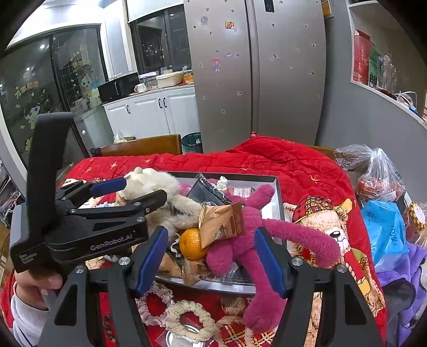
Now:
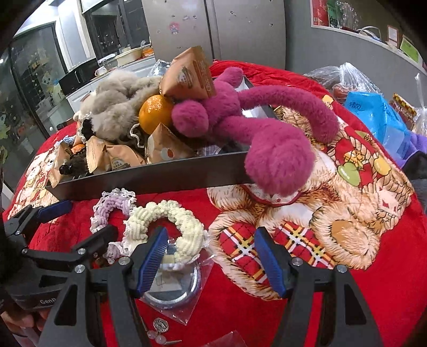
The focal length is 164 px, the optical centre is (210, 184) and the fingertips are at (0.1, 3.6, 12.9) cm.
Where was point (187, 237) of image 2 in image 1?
[207, 330]
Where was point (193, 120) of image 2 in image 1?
[221, 272]
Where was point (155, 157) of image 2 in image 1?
[190, 278]
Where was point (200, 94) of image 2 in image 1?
[231, 237]
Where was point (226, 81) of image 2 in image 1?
[256, 207]
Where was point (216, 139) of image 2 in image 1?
[236, 261]
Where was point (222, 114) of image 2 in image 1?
[244, 250]
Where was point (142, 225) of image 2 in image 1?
[177, 315]
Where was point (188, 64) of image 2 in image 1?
[225, 222]
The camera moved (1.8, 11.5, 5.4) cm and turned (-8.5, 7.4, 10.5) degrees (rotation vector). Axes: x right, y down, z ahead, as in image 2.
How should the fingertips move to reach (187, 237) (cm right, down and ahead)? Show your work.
Same point in image 1: (207, 330)
Lens distortion: too large to triangulate
Estimated depth ≈ 10.8 cm
Right of the camera = (x − centre x) × depth ÷ focal length = (187 − 210) × 10.8 ÷ 164 = -1.5 cm
Down from the camera = (y − centre y) × depth ÷ focal length = (237 − 184) × 10.8 ÷ 164 = 3.5 cm
From the fingertips = (right, down, depth) − fingertips = (-1.5, 3.5, 10.8) − (0.1, 3.6, 12.9) = (-1.6, -0.1, -2.1) cm
Between the fingers? yes
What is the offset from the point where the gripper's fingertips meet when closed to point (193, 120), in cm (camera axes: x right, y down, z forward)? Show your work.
Same point in image 1: (221, 272)
Lens distortion: too large to triangulate
Estimated depth ≈ 12.0 cm
Right of the camera ≈ -1.3 cm
Down from the camera ≈ -4.9 cm
From the fingertips = (right, down, depth) − fingertips = (-1.3, -4.9, 12.0) − (0.1, 3.6, 12.9) = (-1.4, -8.5, -0.9) cm
Between the fingers? no
